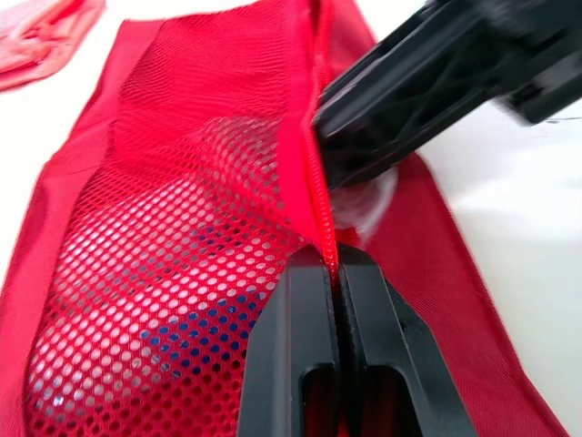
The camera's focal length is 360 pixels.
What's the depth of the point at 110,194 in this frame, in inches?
It's about 5.8 in away.

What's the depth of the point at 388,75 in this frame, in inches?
It's about 3.9 in away.

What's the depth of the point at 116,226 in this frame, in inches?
It's about 5.3 in away.

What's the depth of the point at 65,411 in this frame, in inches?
It's about 3.9 in away.

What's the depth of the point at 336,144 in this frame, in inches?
It's about 4.1 in away.

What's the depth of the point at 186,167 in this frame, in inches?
It's about 5.5 in away.

